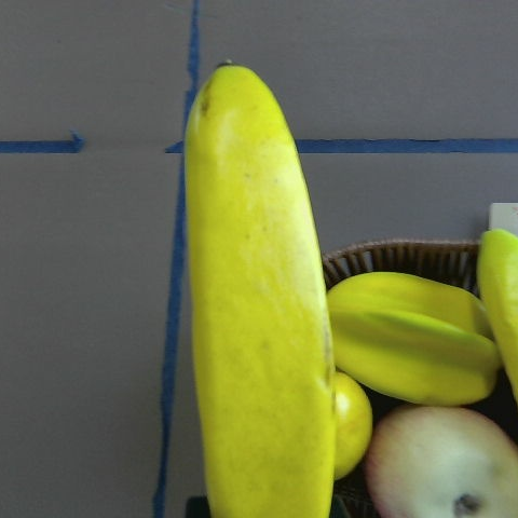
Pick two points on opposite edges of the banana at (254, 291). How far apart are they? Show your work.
Real span ≈ 3.2 cm
Opposite edges: (191, 294), (324, 288)
Span in pixels = √((324 - 191)² + (294 - 288)²) = 133 px
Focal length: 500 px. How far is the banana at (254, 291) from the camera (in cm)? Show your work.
Depth = focal length · real span / span in pixels = 500 · 3.2 / 133 = 12.0 cm
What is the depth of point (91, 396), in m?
0.37
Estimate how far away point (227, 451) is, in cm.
11.5
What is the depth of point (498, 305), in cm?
25.1
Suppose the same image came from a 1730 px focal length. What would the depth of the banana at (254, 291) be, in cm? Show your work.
Depth = focal length · real span / span in pixels = 1730 · 3.2 / 133 = 41.6 cm
